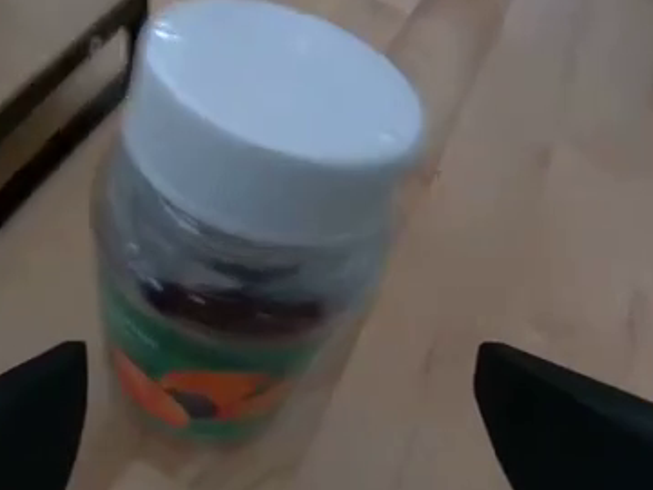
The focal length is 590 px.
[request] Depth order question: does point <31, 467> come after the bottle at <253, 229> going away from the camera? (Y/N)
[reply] N
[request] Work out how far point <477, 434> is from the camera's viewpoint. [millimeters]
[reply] 206
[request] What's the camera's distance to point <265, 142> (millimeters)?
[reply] 90
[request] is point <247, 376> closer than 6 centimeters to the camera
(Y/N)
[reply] N
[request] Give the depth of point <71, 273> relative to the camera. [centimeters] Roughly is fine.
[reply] 20
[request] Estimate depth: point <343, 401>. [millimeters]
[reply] 199
